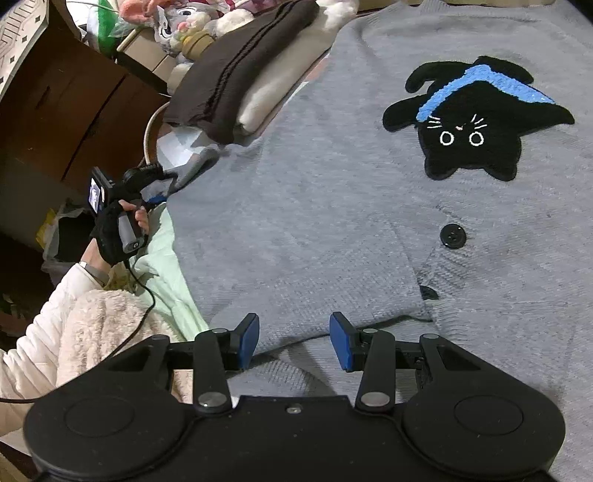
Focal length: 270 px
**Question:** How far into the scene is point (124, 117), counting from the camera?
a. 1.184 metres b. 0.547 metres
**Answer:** b.

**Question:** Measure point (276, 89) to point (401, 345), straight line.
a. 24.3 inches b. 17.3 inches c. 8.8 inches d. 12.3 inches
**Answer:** b.

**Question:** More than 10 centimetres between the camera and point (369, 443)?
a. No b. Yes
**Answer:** a.

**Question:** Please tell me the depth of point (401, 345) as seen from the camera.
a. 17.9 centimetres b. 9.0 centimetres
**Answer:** b.

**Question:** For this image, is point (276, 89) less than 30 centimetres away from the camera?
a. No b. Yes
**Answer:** a.

